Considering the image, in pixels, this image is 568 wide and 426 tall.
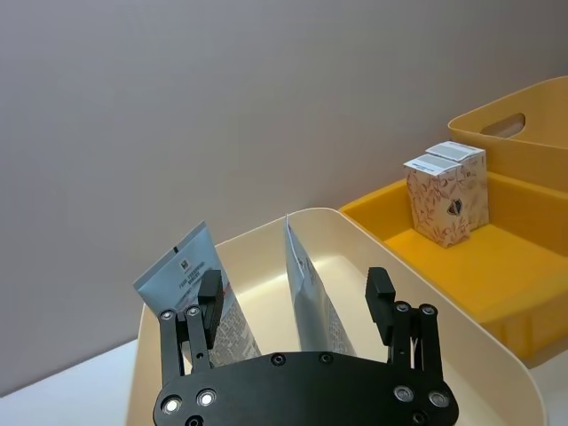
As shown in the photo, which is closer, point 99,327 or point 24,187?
point 24,187

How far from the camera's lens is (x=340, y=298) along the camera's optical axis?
40.5 cm

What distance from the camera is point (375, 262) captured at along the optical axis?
35.7 centimetres

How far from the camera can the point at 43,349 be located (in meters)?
0.44

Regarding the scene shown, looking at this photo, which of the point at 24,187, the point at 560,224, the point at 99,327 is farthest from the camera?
the point at 99,327

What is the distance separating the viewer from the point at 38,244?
397 mm

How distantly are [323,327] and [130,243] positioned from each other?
311 mm

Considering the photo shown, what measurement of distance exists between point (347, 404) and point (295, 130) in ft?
1.17

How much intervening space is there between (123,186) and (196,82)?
144mm

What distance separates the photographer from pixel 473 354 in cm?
23.8

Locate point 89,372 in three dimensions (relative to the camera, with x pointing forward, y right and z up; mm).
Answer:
(436, -245, -199)

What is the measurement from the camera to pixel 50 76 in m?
0.34

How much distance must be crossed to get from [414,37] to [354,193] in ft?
0.67

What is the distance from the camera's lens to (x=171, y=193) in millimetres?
414

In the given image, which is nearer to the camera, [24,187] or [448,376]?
[448,376]

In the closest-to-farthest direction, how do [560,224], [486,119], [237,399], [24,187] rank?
[237,399] < [560,224] < [24,187] < [486,119]

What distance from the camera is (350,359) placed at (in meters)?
0.12

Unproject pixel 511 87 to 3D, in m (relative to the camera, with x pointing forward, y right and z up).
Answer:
(0.479, 0.317, 0.176)

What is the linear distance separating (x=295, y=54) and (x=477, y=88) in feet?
0.85

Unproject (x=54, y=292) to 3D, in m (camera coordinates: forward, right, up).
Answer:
(0.421, -0.278, -0.095)

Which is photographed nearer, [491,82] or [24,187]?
[24,187]

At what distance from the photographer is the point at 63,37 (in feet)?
1.09

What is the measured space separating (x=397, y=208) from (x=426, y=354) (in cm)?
34.3
